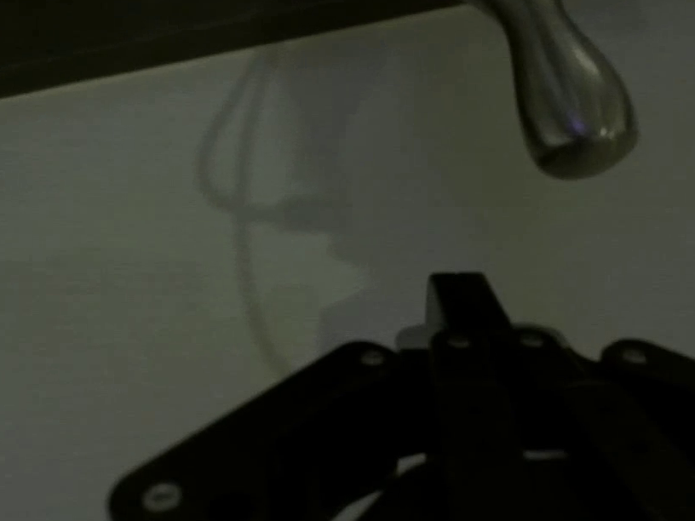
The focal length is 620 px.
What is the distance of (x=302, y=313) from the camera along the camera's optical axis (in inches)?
11.58

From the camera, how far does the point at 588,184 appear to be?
291 mm

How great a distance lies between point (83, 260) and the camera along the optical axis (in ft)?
0.993

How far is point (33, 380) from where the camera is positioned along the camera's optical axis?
0.968 feet

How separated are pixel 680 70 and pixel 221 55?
22.1 centimetres

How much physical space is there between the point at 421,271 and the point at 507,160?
0.219 feet

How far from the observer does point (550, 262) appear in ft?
0.946

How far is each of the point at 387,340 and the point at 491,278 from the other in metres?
0.056

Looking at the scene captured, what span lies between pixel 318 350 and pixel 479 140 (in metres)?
0.126

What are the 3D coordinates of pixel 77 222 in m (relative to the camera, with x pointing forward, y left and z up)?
(0.305, 0.132, 0.019)

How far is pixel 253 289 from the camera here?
29.6 centimetres

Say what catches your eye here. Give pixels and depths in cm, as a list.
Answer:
- faucet (567, 102): 15.0 cm

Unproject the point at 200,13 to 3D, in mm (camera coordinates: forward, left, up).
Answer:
(304, 72, 121)

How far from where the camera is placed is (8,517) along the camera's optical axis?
0.285 m

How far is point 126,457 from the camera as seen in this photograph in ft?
0.950
